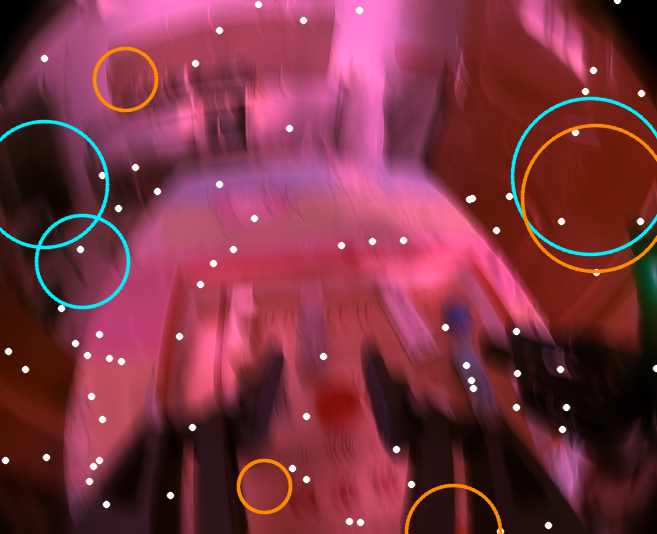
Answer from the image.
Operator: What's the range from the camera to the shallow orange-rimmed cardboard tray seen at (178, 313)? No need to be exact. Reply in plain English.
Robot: The camera sees the shallow orange-rimmed cardboard tray seen at (178, 313) at a depth of 18 cm.
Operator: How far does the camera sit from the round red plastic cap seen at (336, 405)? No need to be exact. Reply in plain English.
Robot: The round red plastic cap seen at (336, 405) lies at roughly 15 cm from the camera.
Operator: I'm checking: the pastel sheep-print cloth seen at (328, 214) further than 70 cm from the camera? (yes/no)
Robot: no
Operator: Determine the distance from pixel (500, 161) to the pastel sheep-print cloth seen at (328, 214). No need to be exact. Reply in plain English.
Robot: distance from pixel (500, 161) to the pastel sheep-print cloth seen at (328, 214) is roughly 61 cm
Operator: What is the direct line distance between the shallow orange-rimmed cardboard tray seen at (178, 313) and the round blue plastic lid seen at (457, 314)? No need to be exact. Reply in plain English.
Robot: Measured point to point, the shallow orange-rimmed cardboard tray seen at (178, 313) and the round blue plastic lid seen at (457, 314) are 24 cm apart.
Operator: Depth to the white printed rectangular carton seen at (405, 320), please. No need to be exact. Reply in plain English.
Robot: The camera's distance to the white printed rectangular carton seen at (405, 320) comes out to 20 cm.
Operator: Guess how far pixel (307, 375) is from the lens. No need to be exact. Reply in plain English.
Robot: Pixel (307, 375) has a depth from the camera of 17 cm.
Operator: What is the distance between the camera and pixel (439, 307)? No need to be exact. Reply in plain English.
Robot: The z-distance from the camera to pixel (439, 307) is 23 cm.
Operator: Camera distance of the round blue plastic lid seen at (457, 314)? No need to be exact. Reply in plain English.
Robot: The round blue plastic lid seen at (457, 314) appears at a camera distance of 21 cm.
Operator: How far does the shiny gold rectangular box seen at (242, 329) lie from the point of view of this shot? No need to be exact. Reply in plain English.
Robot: The camera sees the shiny gold rectangular box seen at (242, 329) at a depth of 18 cm.
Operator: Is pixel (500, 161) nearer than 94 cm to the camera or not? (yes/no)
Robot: yes
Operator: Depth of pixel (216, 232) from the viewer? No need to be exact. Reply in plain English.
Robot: The range from the camera to pixel (216, 232) is 29 cm.
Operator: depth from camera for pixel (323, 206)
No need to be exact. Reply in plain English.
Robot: In this image, the depth of pixel (323, 206) is roughly 34 cm.
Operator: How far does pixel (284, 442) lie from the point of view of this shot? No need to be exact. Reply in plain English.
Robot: The estimated depth of pixel (284, 442) from the camera is 14 cm.
